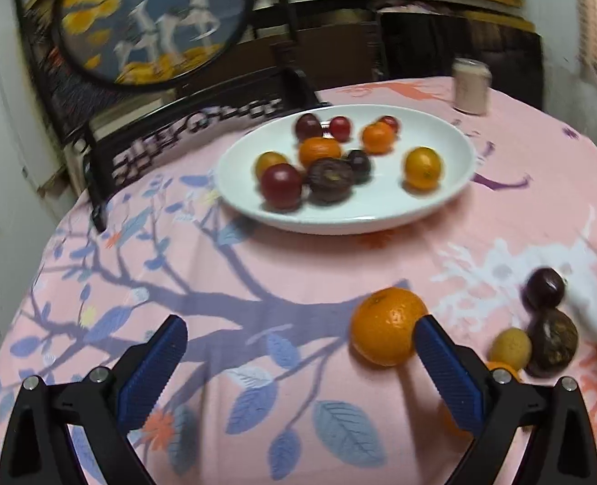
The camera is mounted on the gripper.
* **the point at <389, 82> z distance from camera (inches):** 21.1
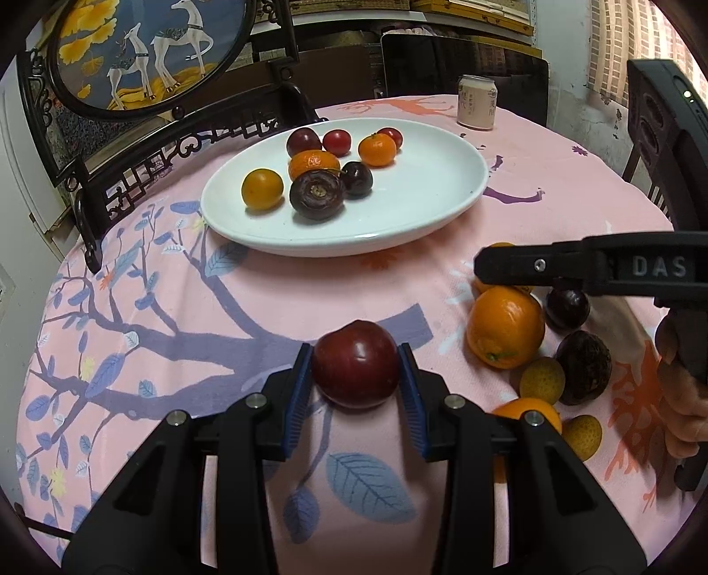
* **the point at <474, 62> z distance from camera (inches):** 54.8
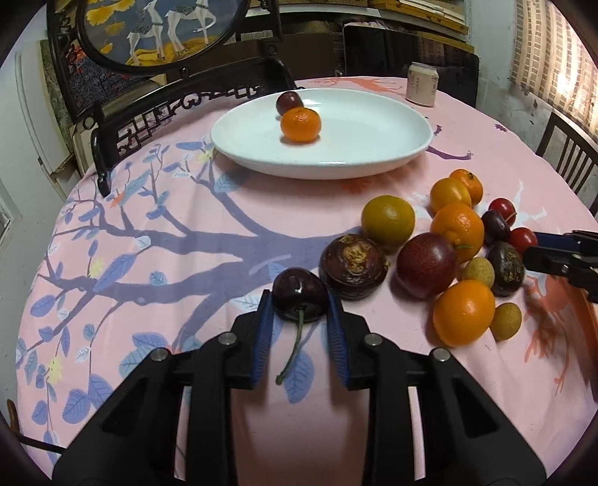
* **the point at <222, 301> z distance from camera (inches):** 5.2
